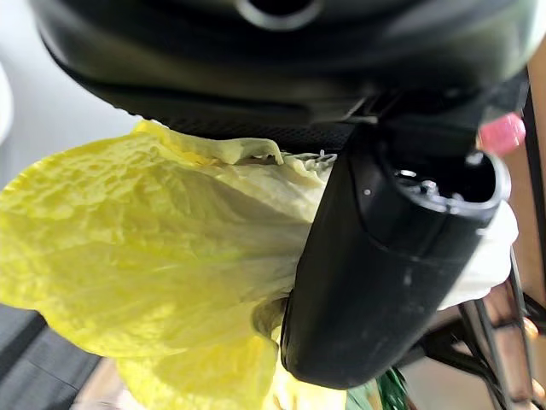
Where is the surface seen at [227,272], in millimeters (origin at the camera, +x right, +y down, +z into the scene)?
(-19, 19, 84)

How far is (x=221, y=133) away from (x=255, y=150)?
14 mm

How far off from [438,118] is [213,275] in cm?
7.4

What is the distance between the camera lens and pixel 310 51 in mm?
44

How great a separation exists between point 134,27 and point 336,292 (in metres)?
0.066

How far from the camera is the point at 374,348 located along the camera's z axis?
0.073m

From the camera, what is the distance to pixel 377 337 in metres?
0.071

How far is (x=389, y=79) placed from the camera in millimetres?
48

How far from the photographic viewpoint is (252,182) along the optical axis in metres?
0.084

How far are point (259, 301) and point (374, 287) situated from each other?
0.130 ft

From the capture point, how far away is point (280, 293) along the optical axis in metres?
0.085

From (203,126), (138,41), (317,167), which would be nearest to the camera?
(138,41)

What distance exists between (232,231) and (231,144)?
0.090 ft

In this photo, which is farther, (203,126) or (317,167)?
(317,167)

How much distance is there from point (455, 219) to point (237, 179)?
6.0 cm

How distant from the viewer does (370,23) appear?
4.1 centimetres

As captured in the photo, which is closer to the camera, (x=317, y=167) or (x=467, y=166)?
(x=467, y=166)

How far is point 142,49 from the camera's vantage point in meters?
0.043

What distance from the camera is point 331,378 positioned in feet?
0.265

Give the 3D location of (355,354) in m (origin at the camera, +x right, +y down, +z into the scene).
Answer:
(0.020, 0.040, 0.075)

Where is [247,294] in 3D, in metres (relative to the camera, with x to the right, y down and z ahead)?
(-0.012, 0.026, 0.084)

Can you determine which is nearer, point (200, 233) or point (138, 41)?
point (138, 41)

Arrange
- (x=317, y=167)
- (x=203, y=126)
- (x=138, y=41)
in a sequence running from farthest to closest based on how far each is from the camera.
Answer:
(x=317, y=167), (x=203, y=126), (x=138, y=41)
